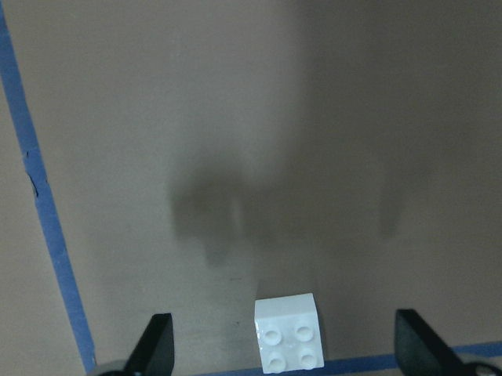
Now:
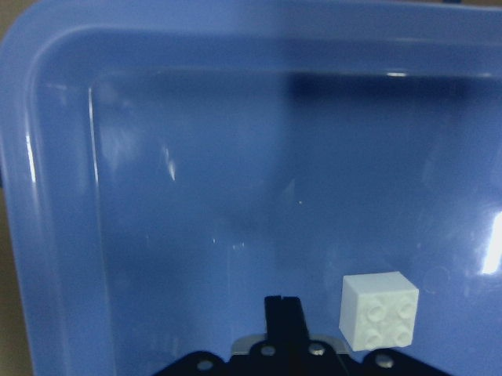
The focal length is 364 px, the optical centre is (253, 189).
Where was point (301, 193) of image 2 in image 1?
out of view
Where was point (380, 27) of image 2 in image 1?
out of view
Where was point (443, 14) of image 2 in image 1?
out of view
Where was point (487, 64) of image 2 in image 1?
out of view
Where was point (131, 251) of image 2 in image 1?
out of view
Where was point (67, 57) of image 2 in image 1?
out of view
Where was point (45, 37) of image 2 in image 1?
out of view
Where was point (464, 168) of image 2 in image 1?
out of view
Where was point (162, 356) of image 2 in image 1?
out of view
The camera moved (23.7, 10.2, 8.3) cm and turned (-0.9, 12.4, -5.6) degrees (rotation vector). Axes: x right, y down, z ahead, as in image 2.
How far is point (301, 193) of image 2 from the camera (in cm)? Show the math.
Match in image 1: out of view, so can't triangulate
Estimated depth ≈ 17.8 cm
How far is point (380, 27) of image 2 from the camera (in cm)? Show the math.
Match in image 1: out of view, so can't triangulate
Estimated depth ≈ 13.5 cm
